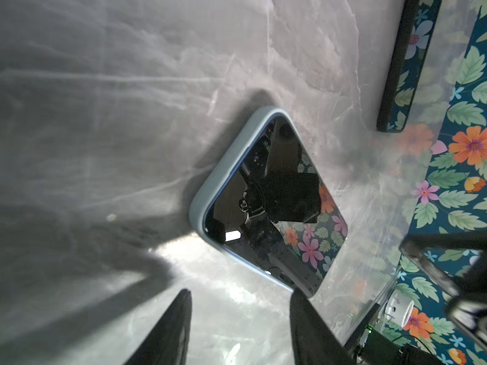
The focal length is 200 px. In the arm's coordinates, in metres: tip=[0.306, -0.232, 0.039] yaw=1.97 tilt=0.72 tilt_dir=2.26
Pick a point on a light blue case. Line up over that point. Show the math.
Light blue case: pixel (214, 176)
Going straight down, the gripper lands at: (207, 269)
Error right in the picture ≈ 0.002 m
Error up in the picture ≈ 0.051 m
Picture right, in the arm's axes = (cos(yaw), sin(yaw)) = (cos(1.97), sin(1.97)) = (-0.389, 0.921)
Picture up, in the arm's axes = (-sin(yaw), cos(yaw)) = (-0.921, -0.389)
Move = error right × picture right + error up × picture up = 0.002 × (-0.389, 0.921) + 0.051 × (-0.921, -0.389) = (-0.048, -0.018) m
Target = tip + move = (0.306, -0.232) + (-0.048, -0.018) = (0.258, -0.250) m
Distance to move = √((-0.048)² + (-0.018)²) = 0.051 m
Lined up already (within 0.02 m)? 0.051 ≥ 0.02, so no
